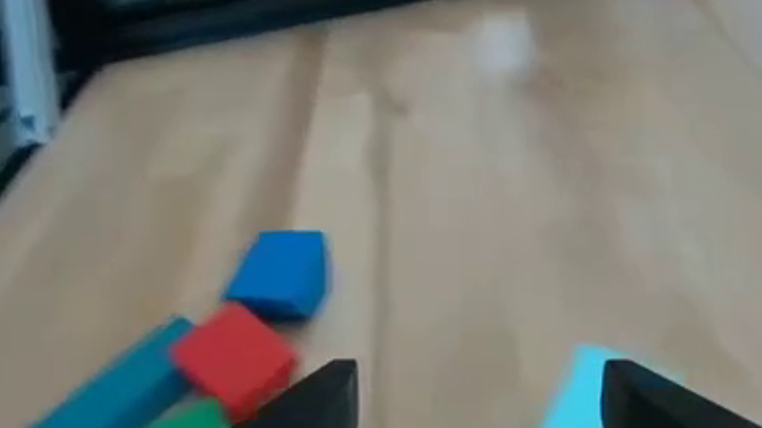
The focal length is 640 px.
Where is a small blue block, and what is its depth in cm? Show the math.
Location: (278, 270)
Edges: (246, 252), (326, 292)
Apparent span = sqrt((326 - 246)^2 + (292 - 252)^2) = 89 px
Physical span: about 3.5 cm
Distance from the camera = focal length * physical span / apparent span = 640 * 3.5 / 89 = 25.2 cm
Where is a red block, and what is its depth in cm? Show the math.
Location: (238, 353)
Edges: (198, 392), (272, 329)
Apparent span = sqrt((272 - 198)^2 + (392 - 329)^2) = 97 px
Physical span: about 3.2 cm
Distance from the camera = focal length * physical span / apparent span = 640 * 3.2 / 97 = 21.1 cm
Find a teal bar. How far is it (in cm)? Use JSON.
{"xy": [95, 415], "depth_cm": 21.7}
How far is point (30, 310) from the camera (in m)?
0.289
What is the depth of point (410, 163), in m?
0.319
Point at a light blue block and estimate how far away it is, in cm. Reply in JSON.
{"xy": [578, 407], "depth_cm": 18.4}
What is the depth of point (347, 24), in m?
0.462
